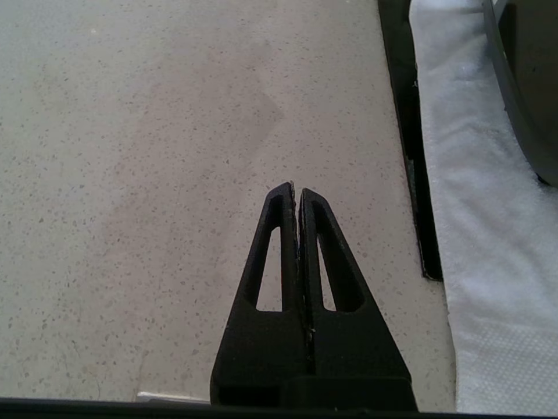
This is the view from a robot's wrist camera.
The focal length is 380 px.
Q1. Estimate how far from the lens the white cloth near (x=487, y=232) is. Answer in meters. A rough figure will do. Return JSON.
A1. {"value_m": 0.33}

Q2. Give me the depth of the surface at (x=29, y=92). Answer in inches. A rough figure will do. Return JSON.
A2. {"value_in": 14}

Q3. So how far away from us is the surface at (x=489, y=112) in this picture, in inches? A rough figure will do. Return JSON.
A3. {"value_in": 15}

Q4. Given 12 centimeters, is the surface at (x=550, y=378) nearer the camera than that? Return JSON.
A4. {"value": false}

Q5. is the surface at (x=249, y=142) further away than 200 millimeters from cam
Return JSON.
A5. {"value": true}

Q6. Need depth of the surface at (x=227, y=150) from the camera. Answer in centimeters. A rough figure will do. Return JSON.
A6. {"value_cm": 35}

